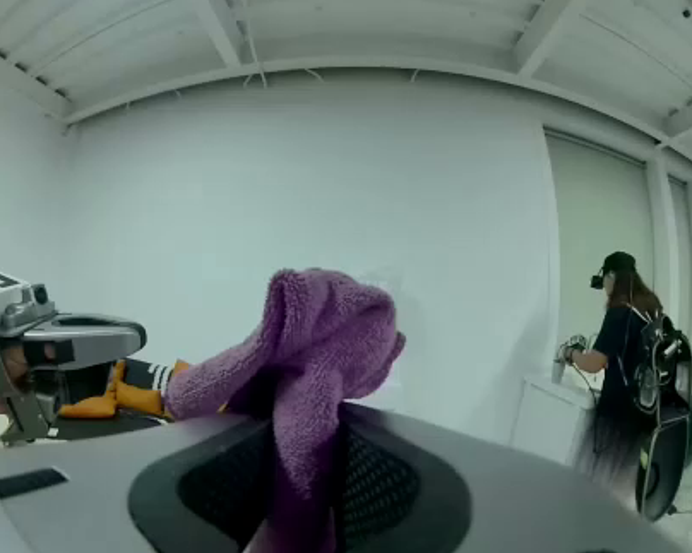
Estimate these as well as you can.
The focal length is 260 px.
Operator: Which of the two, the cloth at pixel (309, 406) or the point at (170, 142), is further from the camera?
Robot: point at (170, 142)
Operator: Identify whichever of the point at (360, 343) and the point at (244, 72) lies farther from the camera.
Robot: point at (244, 72)
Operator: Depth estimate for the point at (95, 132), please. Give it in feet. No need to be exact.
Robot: 5
